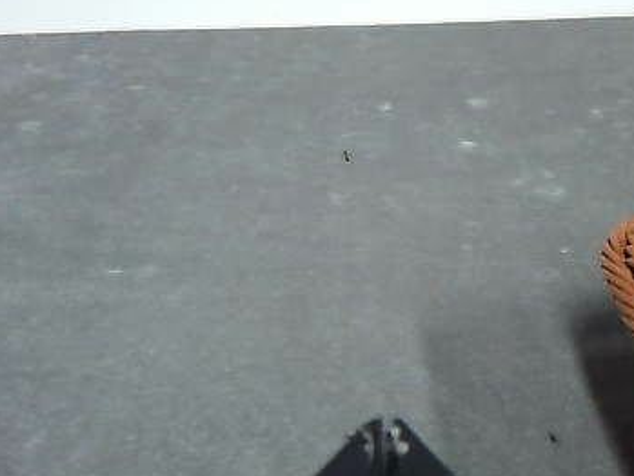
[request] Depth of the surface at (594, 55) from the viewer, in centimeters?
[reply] 65.2 centimeters
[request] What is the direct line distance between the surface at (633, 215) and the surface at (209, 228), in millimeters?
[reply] 224 millimeters
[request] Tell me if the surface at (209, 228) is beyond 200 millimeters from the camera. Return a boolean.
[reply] True
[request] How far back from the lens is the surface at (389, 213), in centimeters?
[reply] 44.2 centimeters
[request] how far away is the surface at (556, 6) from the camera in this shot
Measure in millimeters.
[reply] 748 millimeters
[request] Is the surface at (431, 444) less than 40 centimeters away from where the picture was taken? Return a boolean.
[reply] True
